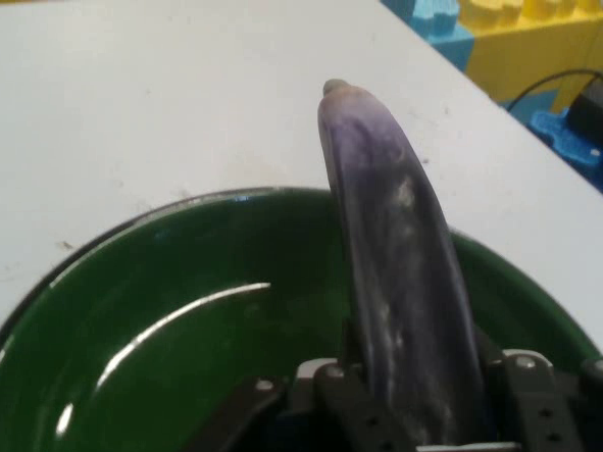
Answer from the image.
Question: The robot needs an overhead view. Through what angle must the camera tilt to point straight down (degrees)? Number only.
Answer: 46

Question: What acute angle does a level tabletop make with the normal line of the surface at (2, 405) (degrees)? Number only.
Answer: 31

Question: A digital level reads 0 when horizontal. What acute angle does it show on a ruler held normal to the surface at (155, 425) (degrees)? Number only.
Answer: 86

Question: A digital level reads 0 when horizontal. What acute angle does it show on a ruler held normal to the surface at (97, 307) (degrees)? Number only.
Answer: 41

